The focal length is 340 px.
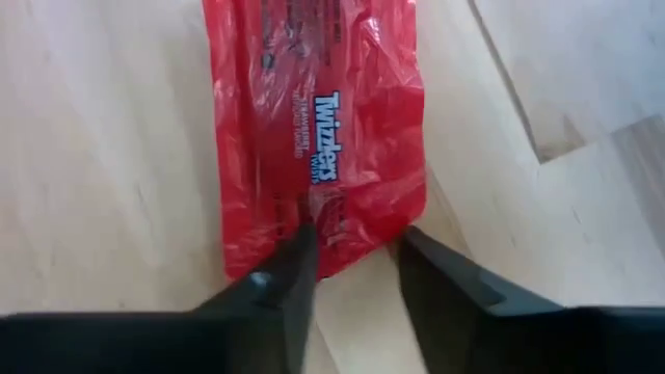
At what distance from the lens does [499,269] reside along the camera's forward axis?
0.319 ft

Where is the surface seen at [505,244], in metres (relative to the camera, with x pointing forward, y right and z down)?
(0.097, 0.050, 0.017)

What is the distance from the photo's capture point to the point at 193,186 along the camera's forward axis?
93 millimetres

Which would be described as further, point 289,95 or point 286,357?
point 289,95

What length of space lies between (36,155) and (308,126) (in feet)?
0.245

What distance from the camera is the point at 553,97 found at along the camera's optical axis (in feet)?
0.316

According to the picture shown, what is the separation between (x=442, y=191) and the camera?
3.78 inches

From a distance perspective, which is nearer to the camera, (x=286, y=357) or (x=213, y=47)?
(x=286, y=357)

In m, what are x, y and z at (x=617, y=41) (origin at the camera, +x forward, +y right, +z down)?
(0.097, 0.083, -0.041)

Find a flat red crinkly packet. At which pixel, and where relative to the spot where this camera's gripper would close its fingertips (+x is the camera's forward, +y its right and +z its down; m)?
(313, 136), offset (-0.023, -0.015, -0.031)

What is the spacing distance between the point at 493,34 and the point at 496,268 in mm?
67

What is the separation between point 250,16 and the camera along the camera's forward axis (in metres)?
0.086

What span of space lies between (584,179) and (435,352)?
0.067 m

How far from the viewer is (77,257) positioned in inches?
3.64

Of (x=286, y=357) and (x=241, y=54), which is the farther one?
(x=241, y=54)

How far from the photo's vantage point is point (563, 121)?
9.7 centimetres

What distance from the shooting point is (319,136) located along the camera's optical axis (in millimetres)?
86

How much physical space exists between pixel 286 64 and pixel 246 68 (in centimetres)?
1.0
